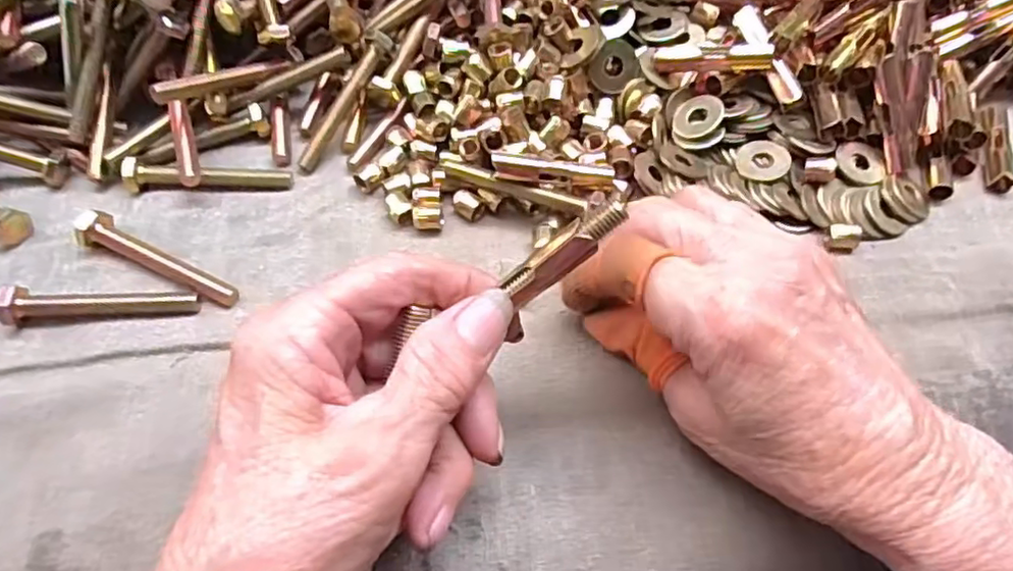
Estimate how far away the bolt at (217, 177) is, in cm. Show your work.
Endpoints: (120, 174), (292, 174)
Actual size ≈ 7.0 cm
Size in the image = 292 - 120 = 172 px
Focal length ≈ 650 px
Depth = focal length · actual size / size in the image = 650 · 7.0 / 172 = 26.5 cm
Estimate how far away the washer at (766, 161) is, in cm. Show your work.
Endpoints: (734, 160), (792, 160)
Actual size ≈ 2.4 cm
Size in the image = 792 - 734 = 58 px
Depth = focal length · actual size / size in the image = 650 · 2.4 / 58 = 26.9 cm
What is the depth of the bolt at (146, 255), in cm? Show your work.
Endpoints: (73, 221), (239, 293)
Actual size ≈ 6.8 cm
Size in the image = √((239 - 73)² + (293 - 221)²) = 181 px
Depth = focal length · actual size / size in the image = 650 · 6.8 / 181 = 24.4 cm
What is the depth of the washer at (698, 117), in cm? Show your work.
Endpoints: (672, 117), (724, 117)
Actual size ≈ 2.2 cm
Size in the image = 724 - 672 = 52 px
Depth = focal length · actual size / size in the image = 650 · 2.2 / 52 = 27.5 cm
